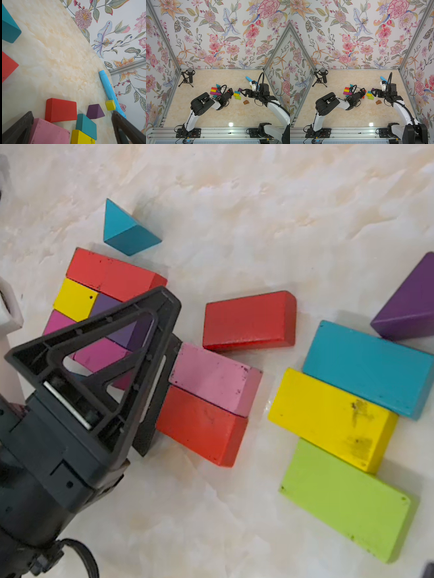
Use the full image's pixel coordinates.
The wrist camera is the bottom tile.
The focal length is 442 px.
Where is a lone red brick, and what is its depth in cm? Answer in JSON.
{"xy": [249, 319], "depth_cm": 27.5}
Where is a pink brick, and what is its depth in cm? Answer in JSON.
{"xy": [213, 378], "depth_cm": 27.9}
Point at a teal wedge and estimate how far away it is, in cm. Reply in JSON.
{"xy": [130, 229], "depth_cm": 35.3}
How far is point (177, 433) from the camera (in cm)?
28.6
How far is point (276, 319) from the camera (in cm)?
26.2
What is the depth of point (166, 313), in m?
0.214
